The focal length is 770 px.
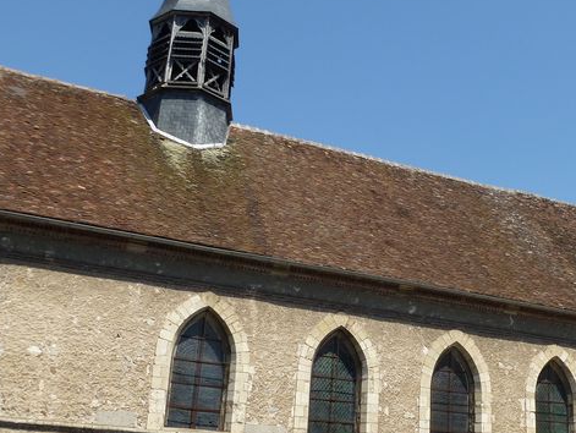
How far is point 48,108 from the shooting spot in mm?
19073

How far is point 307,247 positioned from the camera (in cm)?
1679

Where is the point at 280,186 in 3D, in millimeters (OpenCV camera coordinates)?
(-155, -726, 19075)

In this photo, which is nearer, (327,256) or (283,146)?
(327,256)

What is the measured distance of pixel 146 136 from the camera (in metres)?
19.3

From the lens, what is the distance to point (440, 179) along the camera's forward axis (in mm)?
22626

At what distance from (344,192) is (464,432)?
22.2 ft

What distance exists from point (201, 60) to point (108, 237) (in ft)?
22.6

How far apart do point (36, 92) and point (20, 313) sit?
691 centimetres

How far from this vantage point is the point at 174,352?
15.5 m

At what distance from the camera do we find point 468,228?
2040 centimetres

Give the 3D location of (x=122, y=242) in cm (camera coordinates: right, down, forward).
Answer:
(-320, 53, 1547)

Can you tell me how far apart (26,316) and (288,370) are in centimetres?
510

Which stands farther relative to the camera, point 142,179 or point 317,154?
point 317,154

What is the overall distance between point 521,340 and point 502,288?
1.35m

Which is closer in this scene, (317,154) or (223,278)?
(223,278)

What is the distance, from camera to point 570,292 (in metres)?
18.9

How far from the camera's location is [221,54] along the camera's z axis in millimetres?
21089

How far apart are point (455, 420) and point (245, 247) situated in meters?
6.16

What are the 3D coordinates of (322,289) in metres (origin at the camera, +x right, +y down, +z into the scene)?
(0.75, 1.57, 16.51)

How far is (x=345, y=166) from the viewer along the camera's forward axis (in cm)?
2135
